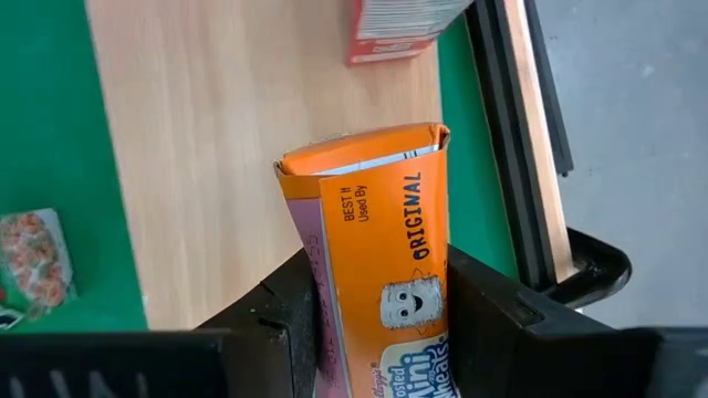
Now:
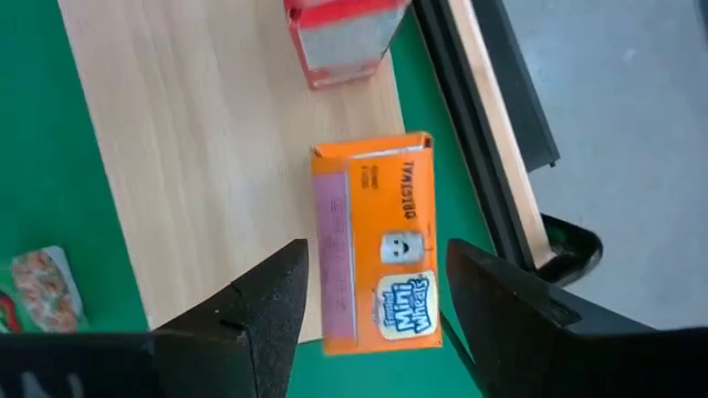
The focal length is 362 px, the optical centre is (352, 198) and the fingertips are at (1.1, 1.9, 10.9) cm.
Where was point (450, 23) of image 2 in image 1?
[501, 16]
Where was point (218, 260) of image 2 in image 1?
[226, 241]
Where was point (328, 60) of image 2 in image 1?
[377, 31]
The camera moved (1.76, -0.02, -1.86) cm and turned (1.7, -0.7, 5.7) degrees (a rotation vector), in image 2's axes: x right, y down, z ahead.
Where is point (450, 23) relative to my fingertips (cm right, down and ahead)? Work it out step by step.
Same point in image 1: (501, 16)
Lens distortion: small
Corrected for the turn = (501, 16) rotated by (-1.7, 0.7, -5.7) degrees = (486, 15)
Parallax in x = 486 - 450 = 36 px
Pixels from centre = 486 - 352 = 134 px
Depth = (focal length * move right - pixels from centre * move ahead) / parallax = (362 * 1.76 - 134 * (-1.86)) / 36 = (637.12 - (-249.24)) / 36 = 886.36 / 36 = 24.6 cm
Right of the camera = (x - centre x) * depth / focal length = (450 - 352) * 24.6 / 362 = 6.7 cm
Down from the camera = (y - centre y) * depth / focal length = (23 - 198) * 24.6 / 362 = -11.9 cm
From the fingertips = (right, down, depth) - fingertips = (6.7, -11.9, 24.6) - (1.1, 1.9, 10.9) = (5.6, -13.8, 13.7) cm
Between the fingers? no
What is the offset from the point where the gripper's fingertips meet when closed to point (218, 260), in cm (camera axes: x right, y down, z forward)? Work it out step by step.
Same point in image 1: (226, 241)
Lens distortion: small
Corrected for the turn = (226, 241) rotated by (-1.7, 0.7, -5.7) degrees = (236, 264)
Parallax in x = 236 - 218 = 18 px
Pixels from centre = 236 - 352 = -116 px
Depth = (focal length * move right - pixels from centre * move ahead) / parallax = (362 * 1.76 - (-116) * (-1.86)) / 18 = (637.12 - 215.76) / 18 = 421.36 / 18 = 23.4 cm
Right of the camera = (x - centre x) * depth / focal length = (218 - 352) * 23.4 / 362 = -8.7 cm
Down from the camera = (y - centre y) * depth / focal length = (260 - 198) * 23.4 / 362 = 4.0 cm
From the fingertips = (right, down, depth) - fingertips = (-8.7, 4.0, 23.4) - (1.1, 1.9, 10.9) = (-9.8, 2.1, 12.5) cm
Between the fingers? no
